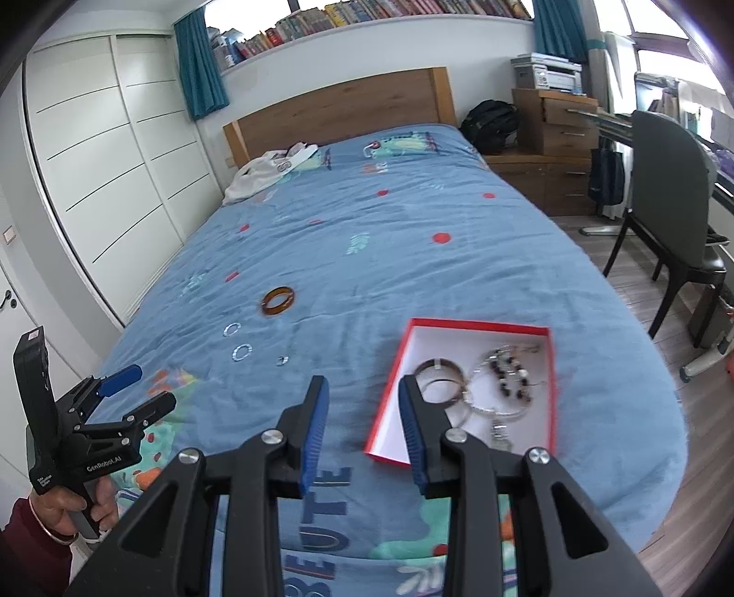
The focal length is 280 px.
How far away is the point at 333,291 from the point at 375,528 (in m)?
0.421

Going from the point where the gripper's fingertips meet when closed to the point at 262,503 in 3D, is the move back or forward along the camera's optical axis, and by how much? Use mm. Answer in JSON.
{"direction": "back", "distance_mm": 77}

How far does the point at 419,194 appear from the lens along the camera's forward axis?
83.0 centimetres

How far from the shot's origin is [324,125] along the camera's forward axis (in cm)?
155.2

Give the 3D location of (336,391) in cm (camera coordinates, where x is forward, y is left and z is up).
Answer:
(37.9, 3.8, -11.5)

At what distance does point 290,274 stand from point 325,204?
0.424m

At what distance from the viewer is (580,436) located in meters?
0.232

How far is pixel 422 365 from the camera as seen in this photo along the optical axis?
0.377 metres

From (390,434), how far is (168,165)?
6.408ft

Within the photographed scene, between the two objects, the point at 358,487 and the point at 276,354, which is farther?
the point at 276,354

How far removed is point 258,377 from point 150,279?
1.287 metres

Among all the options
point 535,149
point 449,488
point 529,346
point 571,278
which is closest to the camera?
point 449,488

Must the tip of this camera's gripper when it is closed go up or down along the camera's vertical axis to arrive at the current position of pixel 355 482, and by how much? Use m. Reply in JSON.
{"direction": "down", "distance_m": 0.166}

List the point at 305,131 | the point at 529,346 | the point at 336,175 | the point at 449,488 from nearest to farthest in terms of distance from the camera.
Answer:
the point at 449,488 → the point at 529,346 → the point at 336,175 → the point at 305,131

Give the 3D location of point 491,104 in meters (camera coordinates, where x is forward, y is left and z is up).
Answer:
(1.263, -0.792, 1.260)

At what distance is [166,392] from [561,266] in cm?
63.5

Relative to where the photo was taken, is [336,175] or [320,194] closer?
[320,194]

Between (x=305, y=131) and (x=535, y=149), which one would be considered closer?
(x=535, y=149)

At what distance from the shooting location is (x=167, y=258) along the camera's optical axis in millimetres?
1352

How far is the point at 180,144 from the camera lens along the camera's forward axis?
141.1cm

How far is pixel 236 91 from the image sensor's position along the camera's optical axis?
4.558 feet

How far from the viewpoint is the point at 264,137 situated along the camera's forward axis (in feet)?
5.282

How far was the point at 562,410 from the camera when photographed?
0.874 ft

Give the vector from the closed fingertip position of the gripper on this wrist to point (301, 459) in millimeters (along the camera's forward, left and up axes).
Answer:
(-57, 19, -7)

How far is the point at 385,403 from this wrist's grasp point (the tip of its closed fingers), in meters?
0.215

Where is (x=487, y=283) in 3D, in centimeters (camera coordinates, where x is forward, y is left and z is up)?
(46.5, -22.0, 4.6)

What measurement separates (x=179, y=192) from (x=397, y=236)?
5.334ft
